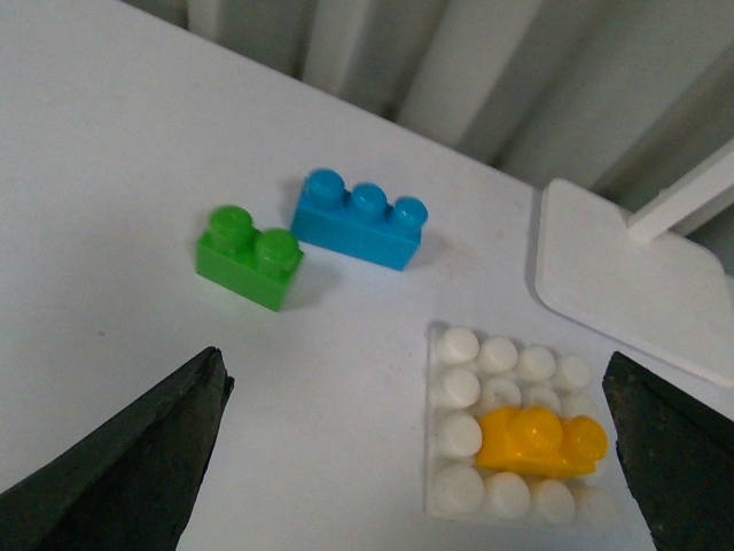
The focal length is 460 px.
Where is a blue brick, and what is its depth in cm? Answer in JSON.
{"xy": [356, 223], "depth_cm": 32.7}
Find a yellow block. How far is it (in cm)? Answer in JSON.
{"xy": [533, 442], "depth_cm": 25.8}
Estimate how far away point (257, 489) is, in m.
0.26
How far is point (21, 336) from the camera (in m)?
0.27
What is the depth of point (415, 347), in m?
0.34
